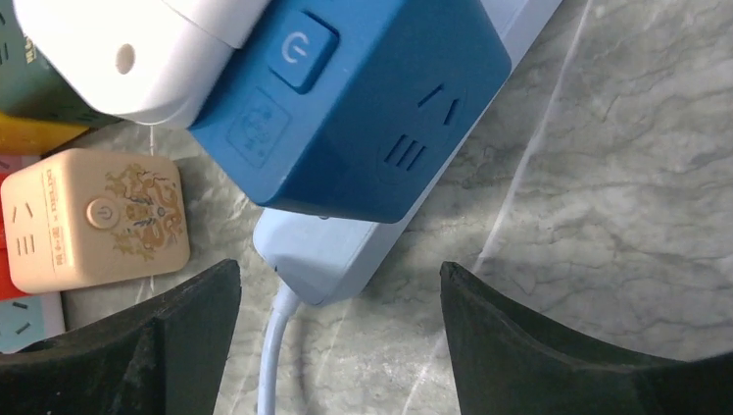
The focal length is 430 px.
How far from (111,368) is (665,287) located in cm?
14.9

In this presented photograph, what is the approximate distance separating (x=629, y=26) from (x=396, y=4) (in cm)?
10.4

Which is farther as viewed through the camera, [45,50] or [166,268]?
[166,268]

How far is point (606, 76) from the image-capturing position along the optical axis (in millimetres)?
138

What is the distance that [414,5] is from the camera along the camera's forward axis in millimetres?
72

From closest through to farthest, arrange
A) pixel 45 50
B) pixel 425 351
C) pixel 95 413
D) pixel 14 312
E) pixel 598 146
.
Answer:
pixel 95 413, pixel 45 50, pixel 598 146, pixel 425 351, pixel 14 312

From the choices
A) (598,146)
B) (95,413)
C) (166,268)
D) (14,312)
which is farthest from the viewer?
(14,312)

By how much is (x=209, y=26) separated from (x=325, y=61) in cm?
2.2

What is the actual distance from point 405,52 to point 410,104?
1.4 centimetres

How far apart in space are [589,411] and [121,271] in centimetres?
18.2

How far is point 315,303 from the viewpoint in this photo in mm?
148

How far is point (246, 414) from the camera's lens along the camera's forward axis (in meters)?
0.202

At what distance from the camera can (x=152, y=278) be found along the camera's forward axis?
0.752ft

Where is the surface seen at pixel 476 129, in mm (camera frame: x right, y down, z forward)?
(40, -28, 156)

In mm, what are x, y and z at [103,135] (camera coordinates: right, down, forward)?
(-155, -42, 245)

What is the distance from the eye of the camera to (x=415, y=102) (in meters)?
0.091

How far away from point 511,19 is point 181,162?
0.555 feet

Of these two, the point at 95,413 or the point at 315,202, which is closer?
the point at 95,413

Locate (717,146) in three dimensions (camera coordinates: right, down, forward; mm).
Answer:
(103, -18, 126)

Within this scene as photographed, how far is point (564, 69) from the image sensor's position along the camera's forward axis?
5.64 inches

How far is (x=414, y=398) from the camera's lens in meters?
0.166

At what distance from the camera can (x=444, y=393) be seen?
0.528 feet

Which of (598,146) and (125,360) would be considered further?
(598,146)
